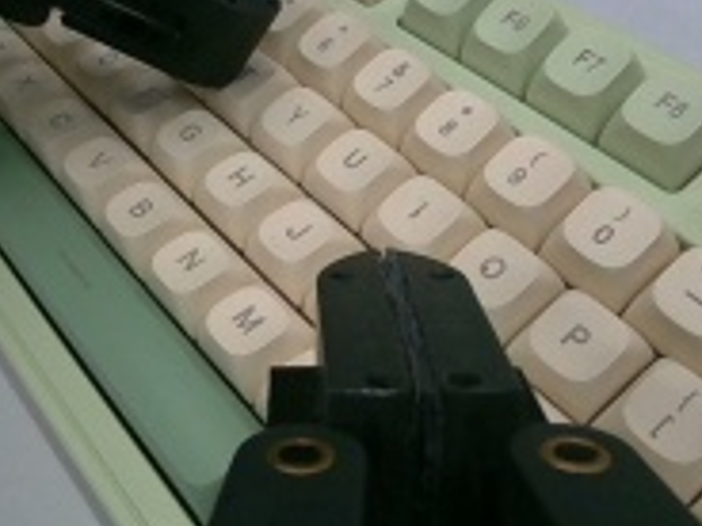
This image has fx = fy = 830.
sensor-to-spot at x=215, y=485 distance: 5.3 inches
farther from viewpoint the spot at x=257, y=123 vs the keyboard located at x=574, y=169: The spot at x=257, y=123
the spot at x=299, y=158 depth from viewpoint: 6.8 inches
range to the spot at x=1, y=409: 7.0 inches
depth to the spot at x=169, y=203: 6.7 inches
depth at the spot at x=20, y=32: 8.5 inches
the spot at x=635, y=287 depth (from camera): 5.6 inches
